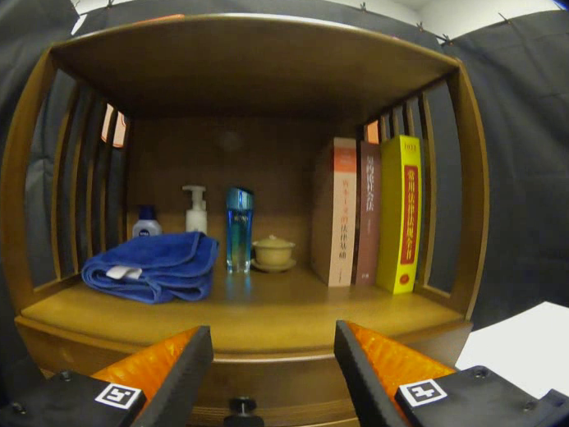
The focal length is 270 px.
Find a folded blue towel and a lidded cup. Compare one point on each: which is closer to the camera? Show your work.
Folded blue towel: pixel (153, 267), depth ≈ 33.5 cm
Lidded cup: pixel (273, 253), depth ≈ 50.5 cm
Comparison: 33.5 < 50.5
Closer: folded blue towel
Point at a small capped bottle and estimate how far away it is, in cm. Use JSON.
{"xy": [146, 222], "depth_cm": 51.2}
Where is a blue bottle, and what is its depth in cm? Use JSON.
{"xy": [239, 229], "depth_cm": 52.6}
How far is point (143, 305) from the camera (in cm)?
30.1
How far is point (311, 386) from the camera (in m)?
0.22
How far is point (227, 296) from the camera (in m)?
0.37
